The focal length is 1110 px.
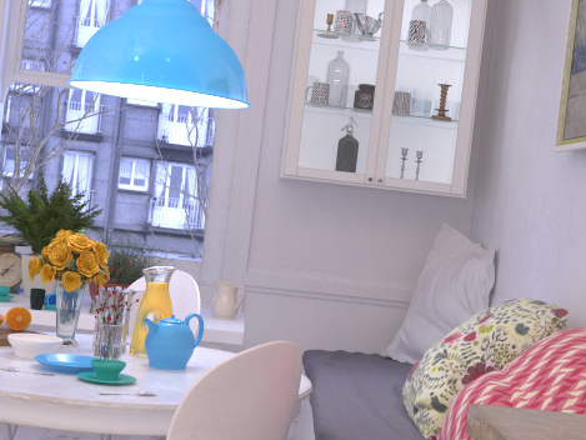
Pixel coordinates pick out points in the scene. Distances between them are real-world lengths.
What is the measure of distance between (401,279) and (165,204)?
363 centimetres

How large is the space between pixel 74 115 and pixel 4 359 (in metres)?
5.72

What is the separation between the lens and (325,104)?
484cm

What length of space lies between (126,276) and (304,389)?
5.51 feet

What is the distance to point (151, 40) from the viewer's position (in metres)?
3.23

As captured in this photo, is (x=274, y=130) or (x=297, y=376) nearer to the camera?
(x=297, y=376)

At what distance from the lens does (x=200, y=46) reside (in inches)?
129

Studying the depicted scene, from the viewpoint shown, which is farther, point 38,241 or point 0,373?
point 38,241

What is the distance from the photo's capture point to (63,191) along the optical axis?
4.55m

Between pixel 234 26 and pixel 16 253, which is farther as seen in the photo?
pixel 234 26

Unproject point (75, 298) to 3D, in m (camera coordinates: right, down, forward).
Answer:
(-0.64, 0.23, 3.30)

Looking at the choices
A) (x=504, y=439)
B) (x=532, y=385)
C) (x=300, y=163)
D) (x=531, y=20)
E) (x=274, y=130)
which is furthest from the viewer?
(x=274, y=130)

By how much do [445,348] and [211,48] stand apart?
115 cm

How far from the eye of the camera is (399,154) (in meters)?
4.86

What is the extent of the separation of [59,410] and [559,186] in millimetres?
2025

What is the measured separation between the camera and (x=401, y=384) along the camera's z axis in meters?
4.20

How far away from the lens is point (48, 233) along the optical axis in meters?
4.61

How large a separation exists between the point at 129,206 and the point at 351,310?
144 inches

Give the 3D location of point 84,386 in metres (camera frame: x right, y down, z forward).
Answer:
(-0.50, 0.40, 2.69)

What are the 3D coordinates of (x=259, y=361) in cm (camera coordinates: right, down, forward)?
(-7, 28, 220)

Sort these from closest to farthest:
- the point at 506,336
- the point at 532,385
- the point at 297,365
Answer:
1. the point at 297,365
2. the point at 532,385
3. the point at 506,336

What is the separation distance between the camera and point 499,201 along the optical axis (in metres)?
4.74

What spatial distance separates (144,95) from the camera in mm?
3722
